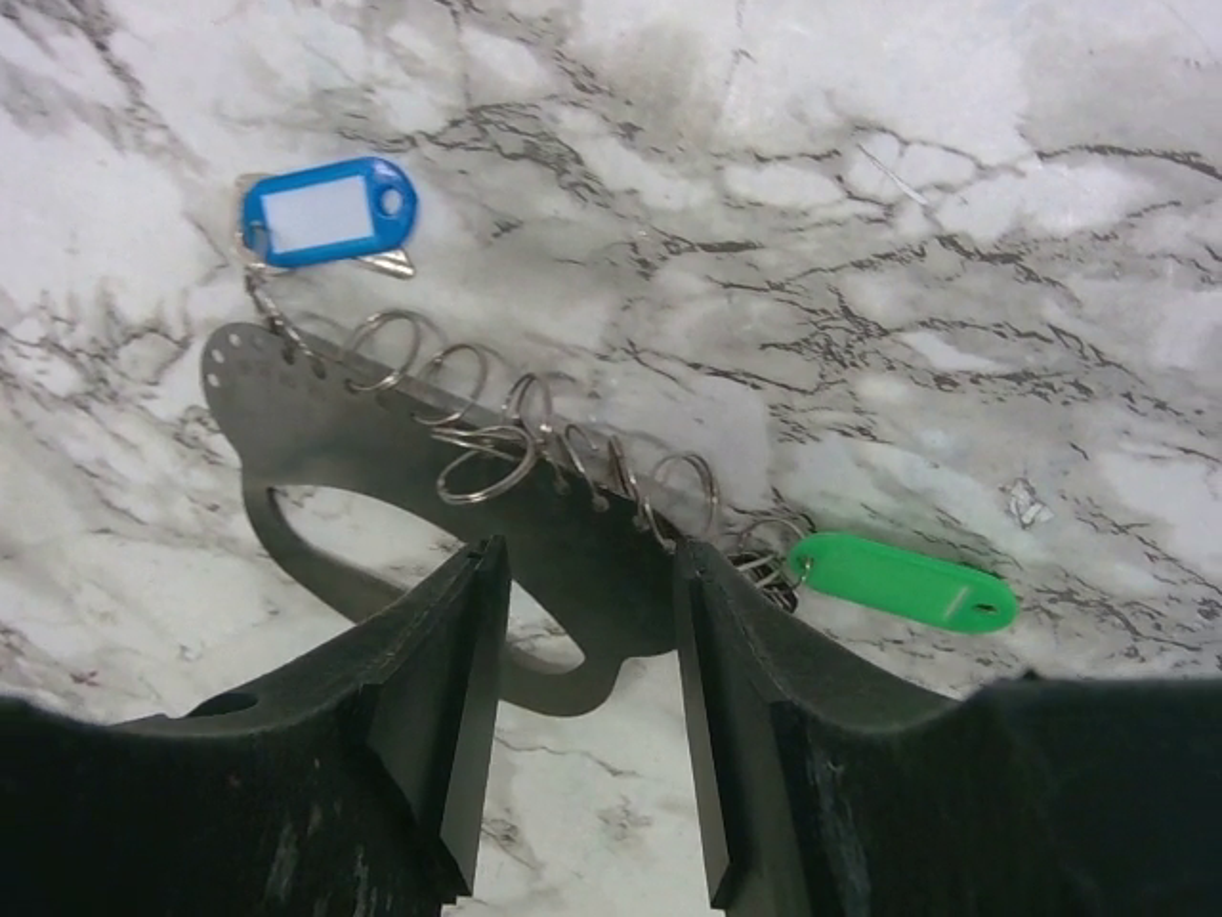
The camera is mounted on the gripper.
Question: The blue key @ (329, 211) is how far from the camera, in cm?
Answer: ~18.4 cm

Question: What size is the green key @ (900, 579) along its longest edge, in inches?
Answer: ~2.0 in

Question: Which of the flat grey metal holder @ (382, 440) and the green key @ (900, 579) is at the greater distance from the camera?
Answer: the flat grey metal holder

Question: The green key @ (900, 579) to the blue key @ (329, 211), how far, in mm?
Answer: ~162 mm

